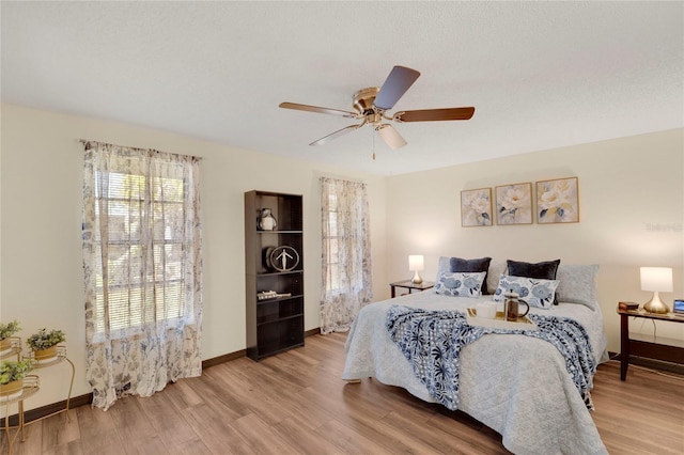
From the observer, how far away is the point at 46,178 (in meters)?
2.57

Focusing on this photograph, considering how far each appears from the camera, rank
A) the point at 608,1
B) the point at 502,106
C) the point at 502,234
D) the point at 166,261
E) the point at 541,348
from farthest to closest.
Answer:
the point at 502,234
the point at 166,261
the point at 502,106
the point at 541,348
the point at 608,1

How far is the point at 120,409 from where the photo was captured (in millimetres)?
2635

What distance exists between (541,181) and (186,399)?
4.55 m

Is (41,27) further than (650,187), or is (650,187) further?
(650,187)

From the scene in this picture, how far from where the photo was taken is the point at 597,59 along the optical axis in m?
1.93

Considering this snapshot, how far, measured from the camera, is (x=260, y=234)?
3949 millimetres

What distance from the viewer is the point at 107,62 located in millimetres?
1887

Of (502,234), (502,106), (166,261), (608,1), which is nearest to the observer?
(608,1)

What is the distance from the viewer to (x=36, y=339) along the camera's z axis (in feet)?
7.71

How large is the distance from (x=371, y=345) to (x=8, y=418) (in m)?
2.75

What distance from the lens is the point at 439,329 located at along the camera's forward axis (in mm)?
2500

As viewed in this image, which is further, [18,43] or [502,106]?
[502,106]

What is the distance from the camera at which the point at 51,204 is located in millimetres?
2592

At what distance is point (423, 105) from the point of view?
2539 millimetres

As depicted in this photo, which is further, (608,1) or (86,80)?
(86,80)

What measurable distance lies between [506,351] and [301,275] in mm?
2629

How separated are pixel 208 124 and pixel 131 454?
2.59 m

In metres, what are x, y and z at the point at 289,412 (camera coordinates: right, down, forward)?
(-0.42, 1.47, 2.53)

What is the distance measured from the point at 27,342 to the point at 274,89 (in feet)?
8.49

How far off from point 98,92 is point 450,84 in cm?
249

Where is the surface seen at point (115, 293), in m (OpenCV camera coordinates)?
(-2.00, 0.58, 2.83)

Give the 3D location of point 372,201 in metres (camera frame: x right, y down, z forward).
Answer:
(0.52, -0.45, 5.48)
